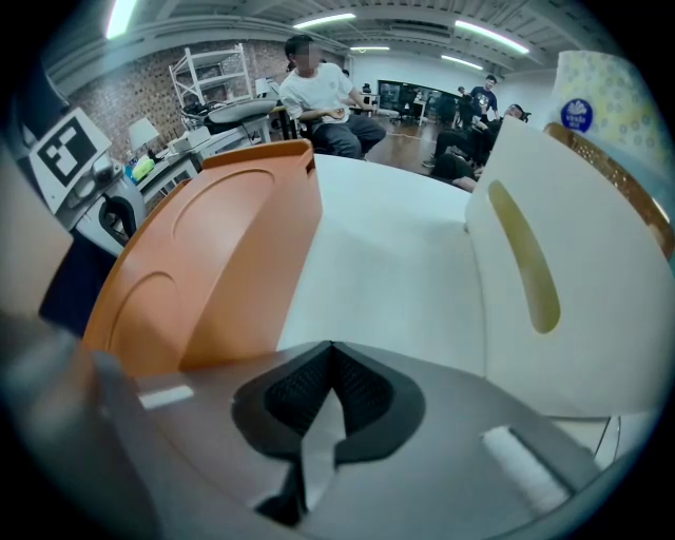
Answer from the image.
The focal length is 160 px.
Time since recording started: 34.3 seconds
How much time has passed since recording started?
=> 34.3 seconds
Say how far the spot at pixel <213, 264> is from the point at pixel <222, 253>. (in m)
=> 0.009m
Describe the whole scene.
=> A gripper with black padded jaws is at the bottom of a fisheye view, facing a white tabletop with an orange container on the left and a white container with a slot-shaped handle on the right. Behind the table is a large room with a brick wall, shelving, desks and long ceiling lights. Several people are in the background, including one in a white T-shirt who is sitting down.
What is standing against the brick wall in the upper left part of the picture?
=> A white metal shelving rack
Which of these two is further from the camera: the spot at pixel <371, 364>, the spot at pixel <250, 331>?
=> the spot at pixel <250, 331>
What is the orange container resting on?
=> The orange container is on a white table.
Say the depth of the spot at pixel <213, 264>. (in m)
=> 0.085m
